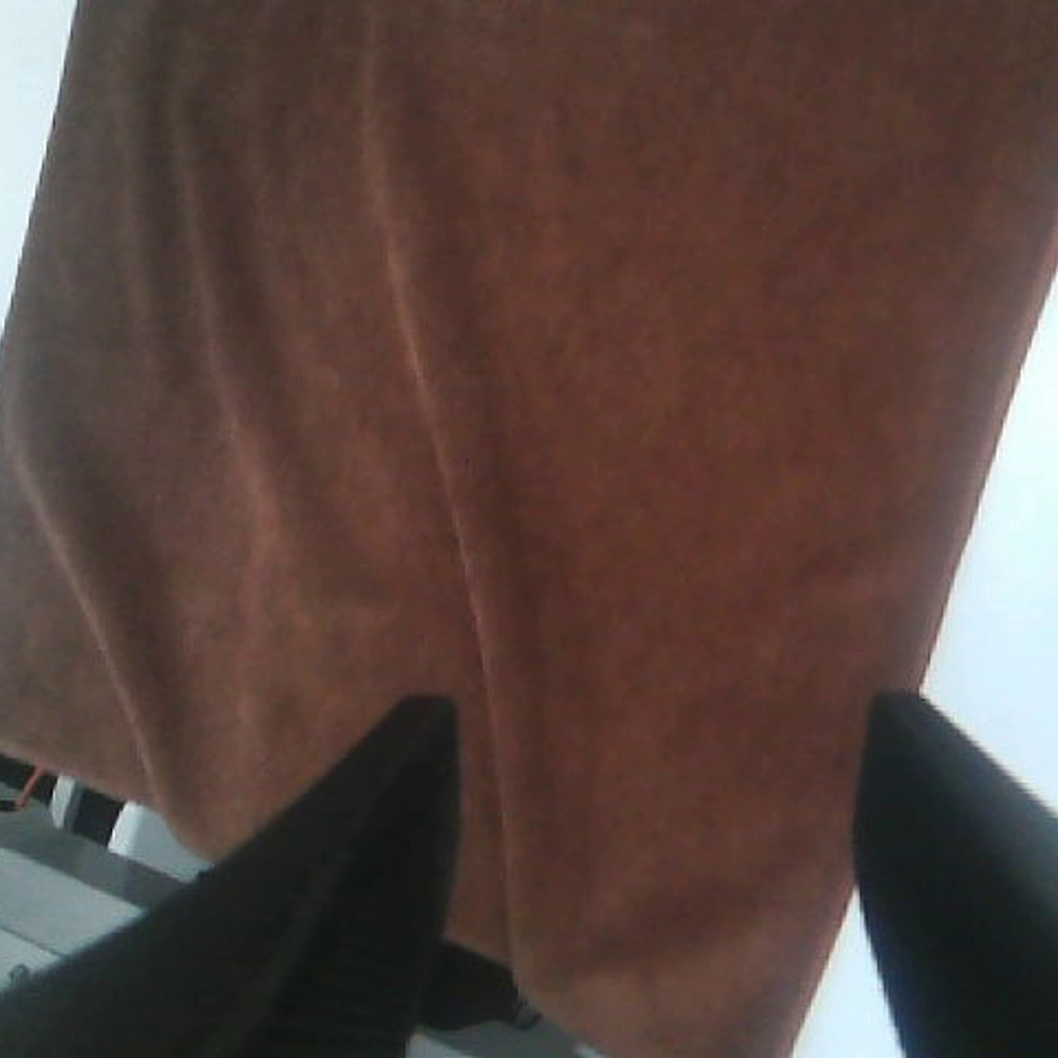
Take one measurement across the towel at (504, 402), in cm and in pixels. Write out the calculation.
Real size ≈ 30.7 cm
Edges: (28, 243), (960, 556)
Size in pixels = √((960 − 28)² + (556 − 243)²) = 983 px
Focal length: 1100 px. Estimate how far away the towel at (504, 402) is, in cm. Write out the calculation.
Distance = focal length × real size / size in pixels = 1100 × 30.7 / 983 = 34.4 cm
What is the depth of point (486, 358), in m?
0.330
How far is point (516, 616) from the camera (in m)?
0.328
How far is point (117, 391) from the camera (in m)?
0.352
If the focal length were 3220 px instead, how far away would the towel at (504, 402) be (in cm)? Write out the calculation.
Distance = focal length × real size / size in pixels = 3220 × 30.7 / 983 = 100.6 cm
